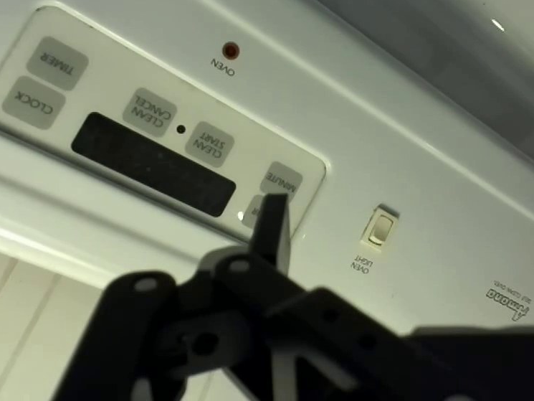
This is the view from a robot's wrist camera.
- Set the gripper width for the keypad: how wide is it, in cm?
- 5.1 cm
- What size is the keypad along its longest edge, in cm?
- 14.4 cm
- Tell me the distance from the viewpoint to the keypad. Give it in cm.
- 21.5 cm
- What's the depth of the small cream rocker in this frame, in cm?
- 28.2 cm
